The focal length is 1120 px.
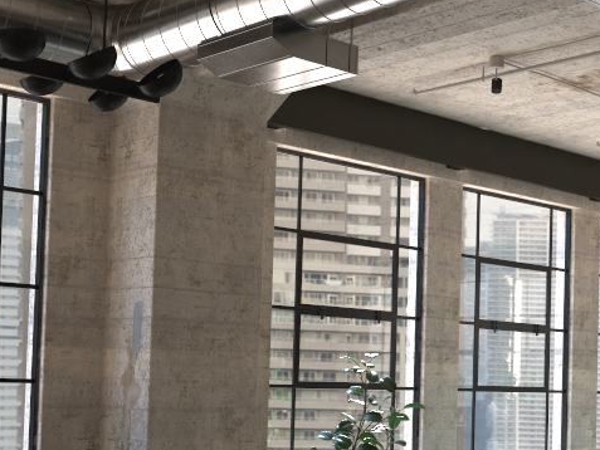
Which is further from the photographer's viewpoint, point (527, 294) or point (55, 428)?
point (527, 294)

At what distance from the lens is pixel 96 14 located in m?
7.01

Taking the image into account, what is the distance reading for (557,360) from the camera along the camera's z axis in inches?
442

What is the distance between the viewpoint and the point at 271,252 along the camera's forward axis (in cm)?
874

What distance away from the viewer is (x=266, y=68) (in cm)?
630

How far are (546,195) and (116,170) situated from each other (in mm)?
4959

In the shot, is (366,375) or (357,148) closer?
(366,375)

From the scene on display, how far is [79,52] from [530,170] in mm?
5154

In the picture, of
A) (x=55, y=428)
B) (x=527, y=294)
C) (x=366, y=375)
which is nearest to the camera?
(x=55, y=428)

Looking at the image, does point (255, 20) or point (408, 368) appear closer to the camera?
point (255, 20)

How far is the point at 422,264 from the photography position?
994cm

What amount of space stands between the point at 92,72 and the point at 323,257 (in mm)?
5005

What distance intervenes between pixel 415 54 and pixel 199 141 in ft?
5.54

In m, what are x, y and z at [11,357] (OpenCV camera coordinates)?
(-1.88, 0.87, 7.29)

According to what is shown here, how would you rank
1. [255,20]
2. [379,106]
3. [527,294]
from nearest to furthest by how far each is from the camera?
[255,20] < [379,106] < [527,294]

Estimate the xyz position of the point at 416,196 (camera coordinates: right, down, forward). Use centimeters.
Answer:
(105, -25, 1000)

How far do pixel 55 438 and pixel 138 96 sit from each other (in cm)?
339

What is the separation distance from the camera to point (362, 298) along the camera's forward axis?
9456 millimetres

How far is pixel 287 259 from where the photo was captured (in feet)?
29.3

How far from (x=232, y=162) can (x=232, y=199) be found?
25 centimetres

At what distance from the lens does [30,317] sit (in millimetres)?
7410

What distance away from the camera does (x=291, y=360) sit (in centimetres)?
887

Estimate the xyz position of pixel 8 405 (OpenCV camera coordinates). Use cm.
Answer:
(-190, 118, 725)
